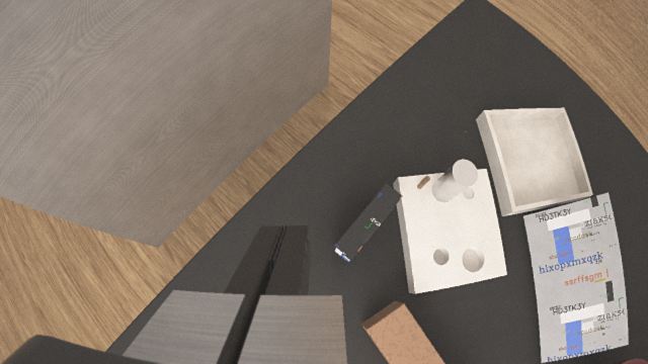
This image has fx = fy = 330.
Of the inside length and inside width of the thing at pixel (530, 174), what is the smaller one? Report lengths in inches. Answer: 5
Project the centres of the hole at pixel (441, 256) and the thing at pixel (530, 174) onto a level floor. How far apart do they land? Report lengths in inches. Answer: 8
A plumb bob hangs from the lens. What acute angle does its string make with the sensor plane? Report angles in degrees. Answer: 73
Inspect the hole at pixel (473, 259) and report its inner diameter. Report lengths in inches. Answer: 1
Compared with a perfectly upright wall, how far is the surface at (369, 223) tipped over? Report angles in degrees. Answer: 90
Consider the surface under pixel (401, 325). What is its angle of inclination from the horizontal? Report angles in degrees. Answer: 0
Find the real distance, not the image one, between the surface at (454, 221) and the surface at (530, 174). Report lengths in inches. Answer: 5
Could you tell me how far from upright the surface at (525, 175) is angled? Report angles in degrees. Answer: 90
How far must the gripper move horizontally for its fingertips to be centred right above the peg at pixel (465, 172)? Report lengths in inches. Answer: 6
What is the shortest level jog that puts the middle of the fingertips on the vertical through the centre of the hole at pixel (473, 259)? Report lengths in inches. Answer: 7
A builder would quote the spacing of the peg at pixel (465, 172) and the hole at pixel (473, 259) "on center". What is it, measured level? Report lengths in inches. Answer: 3
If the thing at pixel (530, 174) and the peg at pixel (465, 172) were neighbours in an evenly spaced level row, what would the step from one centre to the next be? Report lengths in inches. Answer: 6
